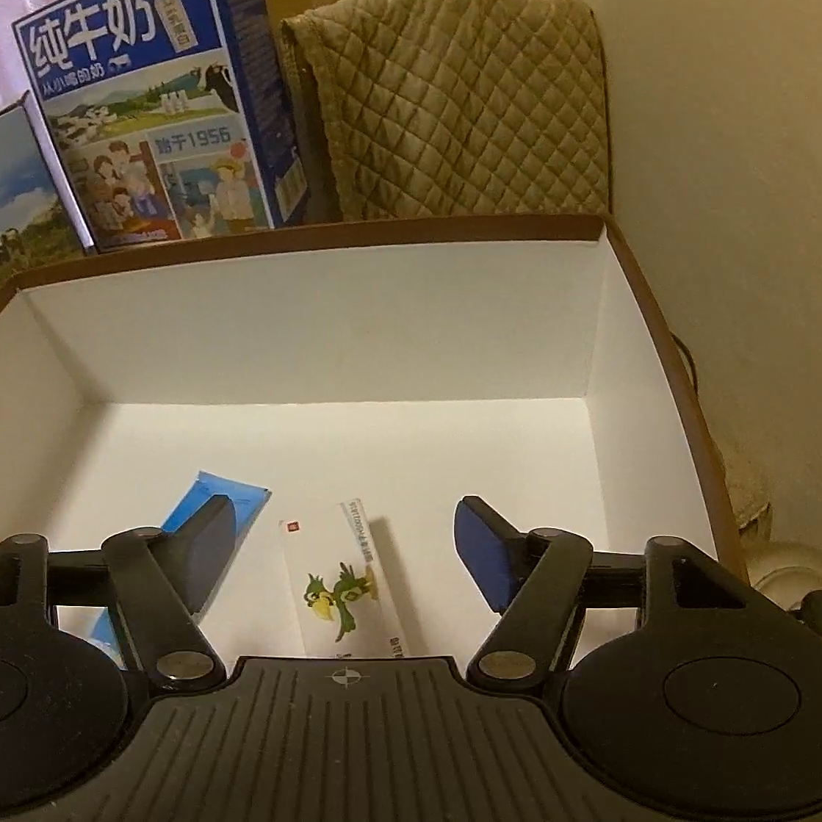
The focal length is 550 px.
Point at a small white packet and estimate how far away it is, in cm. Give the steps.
Position in the image: (344, 604)
Edges: (293, 596), (384, 576)
Apparent size = sqrt((384 - 293)^2 + (596 - 576)^2) = 93 px
Physical size ≈ 3.9 cm
Depth = focal length * physical size / apparent size = 550 * 3.9 / 93 = 23.1 cm
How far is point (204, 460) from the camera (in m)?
0.317
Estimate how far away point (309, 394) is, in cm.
32.9
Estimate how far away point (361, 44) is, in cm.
50.1
